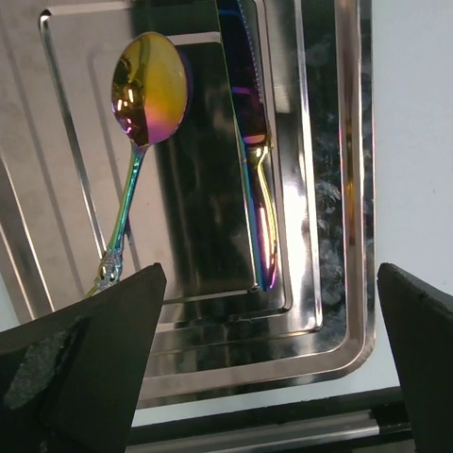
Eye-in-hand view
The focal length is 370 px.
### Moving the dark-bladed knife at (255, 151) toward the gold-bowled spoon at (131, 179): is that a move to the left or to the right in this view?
left

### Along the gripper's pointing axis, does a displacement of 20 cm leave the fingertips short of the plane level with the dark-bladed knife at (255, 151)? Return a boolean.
False

